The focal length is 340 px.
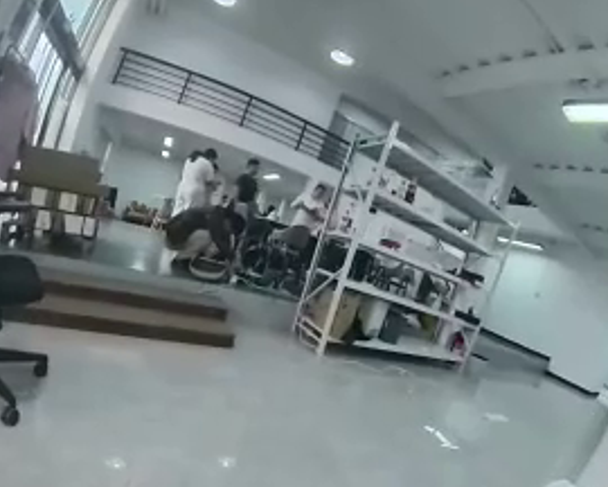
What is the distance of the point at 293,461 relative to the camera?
1179mm

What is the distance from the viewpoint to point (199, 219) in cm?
336.8

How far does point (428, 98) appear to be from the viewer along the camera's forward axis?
3522 mm

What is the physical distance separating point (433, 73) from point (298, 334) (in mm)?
2985

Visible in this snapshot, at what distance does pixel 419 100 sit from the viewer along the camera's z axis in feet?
11.537

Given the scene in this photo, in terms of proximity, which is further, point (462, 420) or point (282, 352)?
point (282, 352)

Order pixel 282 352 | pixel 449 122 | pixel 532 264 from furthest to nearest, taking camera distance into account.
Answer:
1. pixel 532 264
2. pixel 449 122
3. pixel 282 352

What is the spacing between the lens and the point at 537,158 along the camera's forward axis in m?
3.935

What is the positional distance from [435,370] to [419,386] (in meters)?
0.829

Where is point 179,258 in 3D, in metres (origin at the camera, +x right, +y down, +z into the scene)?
(-1.205, 0.104, 3.390)

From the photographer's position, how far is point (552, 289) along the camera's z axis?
189.46 inches

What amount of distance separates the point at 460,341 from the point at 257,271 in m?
2.571

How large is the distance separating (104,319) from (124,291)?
353 mm

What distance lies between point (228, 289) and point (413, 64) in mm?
2808

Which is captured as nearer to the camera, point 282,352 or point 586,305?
point 282,352

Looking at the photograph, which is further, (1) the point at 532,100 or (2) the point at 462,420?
(1) the point at 532,100

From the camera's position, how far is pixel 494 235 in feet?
13.035

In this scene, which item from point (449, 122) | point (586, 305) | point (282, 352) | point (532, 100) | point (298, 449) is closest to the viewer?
point (298, 449)

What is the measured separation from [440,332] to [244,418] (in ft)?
10.976

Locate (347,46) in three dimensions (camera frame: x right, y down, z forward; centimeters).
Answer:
(33.0, -184.5, 318.1)

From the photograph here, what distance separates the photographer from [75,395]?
4.235 feet

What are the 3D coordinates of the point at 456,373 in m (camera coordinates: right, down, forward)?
(1.710, 1.413, 3.394)

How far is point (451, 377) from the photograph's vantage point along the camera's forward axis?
3152mm
